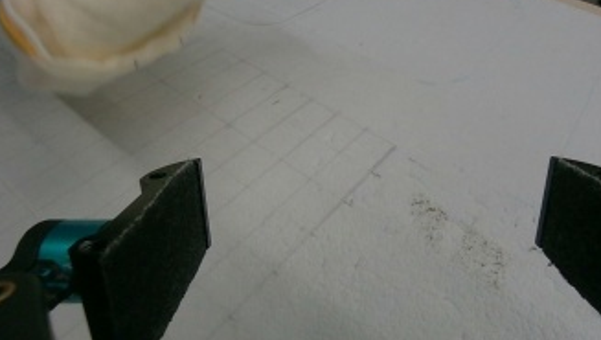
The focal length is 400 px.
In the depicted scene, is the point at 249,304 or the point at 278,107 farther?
the point at 278,107

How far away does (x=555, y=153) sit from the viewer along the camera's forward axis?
0.210 metres

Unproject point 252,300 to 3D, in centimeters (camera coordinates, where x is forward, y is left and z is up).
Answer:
(15.5, 1.8, -5.0)

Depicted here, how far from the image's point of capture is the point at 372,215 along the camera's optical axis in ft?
0.596

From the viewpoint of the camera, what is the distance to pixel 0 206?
0.183 meters

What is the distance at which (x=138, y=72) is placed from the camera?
0.818 feet

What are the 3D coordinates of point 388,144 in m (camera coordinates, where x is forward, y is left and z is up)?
(0.212, -0.048, 0.014)

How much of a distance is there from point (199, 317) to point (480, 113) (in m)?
0.188

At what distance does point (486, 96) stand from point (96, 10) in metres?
0.212

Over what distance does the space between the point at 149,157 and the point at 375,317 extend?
0.431ft

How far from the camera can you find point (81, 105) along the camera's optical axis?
229mm

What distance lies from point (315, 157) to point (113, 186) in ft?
0.316

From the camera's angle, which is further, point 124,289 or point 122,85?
point 122,85

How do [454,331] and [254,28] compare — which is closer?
[454,331]

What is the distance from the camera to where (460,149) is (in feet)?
0.691

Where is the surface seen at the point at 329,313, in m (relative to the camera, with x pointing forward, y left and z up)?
(0.152, -0.011, -0.054)

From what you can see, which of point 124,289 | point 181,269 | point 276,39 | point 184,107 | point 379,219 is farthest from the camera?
point 276,39

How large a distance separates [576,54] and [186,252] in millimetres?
315

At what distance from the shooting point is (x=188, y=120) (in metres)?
0.222

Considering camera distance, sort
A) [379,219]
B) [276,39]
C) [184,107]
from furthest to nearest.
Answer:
[276,39] → [184,107] → [379,219]

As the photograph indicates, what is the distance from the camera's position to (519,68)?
26.4 cm

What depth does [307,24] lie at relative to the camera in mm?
293

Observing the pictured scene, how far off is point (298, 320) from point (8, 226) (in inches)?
5.06
